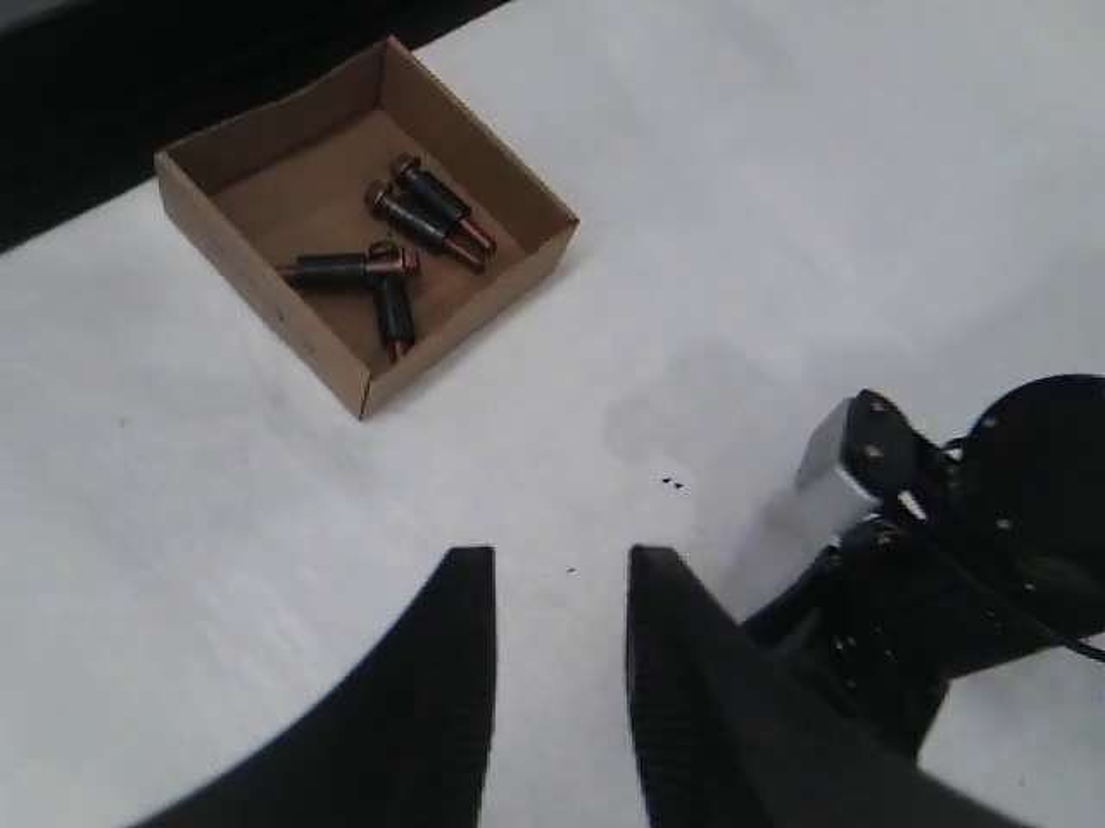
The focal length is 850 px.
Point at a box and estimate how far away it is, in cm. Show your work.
Pixel: (453, 319)
Opposite edges: (268, 105), (477, 330)
Size in pixels = √((477 − 268)² + (330 − 105)²) = 307 px
Physical size ≈ 15.7 cm
Depth = focal length × physical size / size in pixels = 850 × 15.7 / 307 = 43.5 cm
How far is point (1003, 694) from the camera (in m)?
0.465
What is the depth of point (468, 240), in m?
0.485
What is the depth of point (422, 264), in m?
0.475
